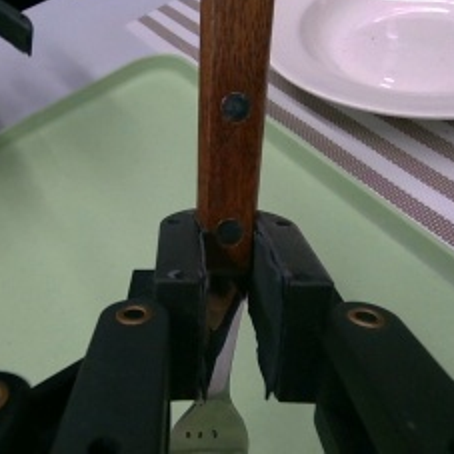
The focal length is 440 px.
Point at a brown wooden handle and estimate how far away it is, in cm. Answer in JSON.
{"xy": [237, 5], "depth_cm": 7.1}
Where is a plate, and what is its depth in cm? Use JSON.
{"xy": [437, 47], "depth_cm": 28.3}
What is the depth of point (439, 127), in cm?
25.1
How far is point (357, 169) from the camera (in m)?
0.244
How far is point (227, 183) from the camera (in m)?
0.083
